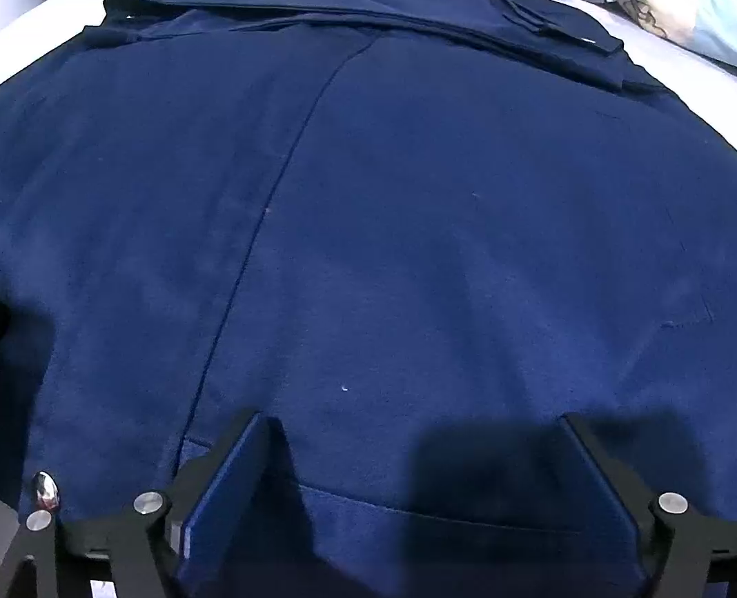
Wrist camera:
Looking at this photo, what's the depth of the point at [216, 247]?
Roughly 13.1cm from the viewpoint.
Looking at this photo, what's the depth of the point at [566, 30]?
Roughly 26.2cm from the viewpoint.
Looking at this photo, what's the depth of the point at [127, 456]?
Roughly 9.7cm from the viewpoint.
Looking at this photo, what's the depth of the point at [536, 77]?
Roughly 20.3cm from the viewpoint.
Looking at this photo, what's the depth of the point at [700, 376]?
Roughly 11.0cm from the viewpoint.
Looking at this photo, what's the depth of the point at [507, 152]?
Roughly 16.0cm from the viewpoint.
